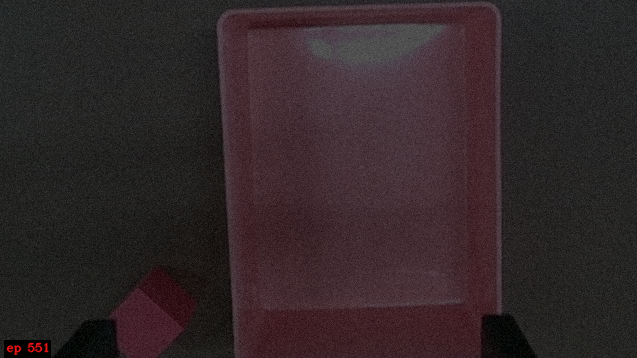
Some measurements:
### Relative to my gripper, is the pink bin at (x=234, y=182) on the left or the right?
left

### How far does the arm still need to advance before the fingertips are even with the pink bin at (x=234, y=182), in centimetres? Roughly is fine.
approx. 39 cm

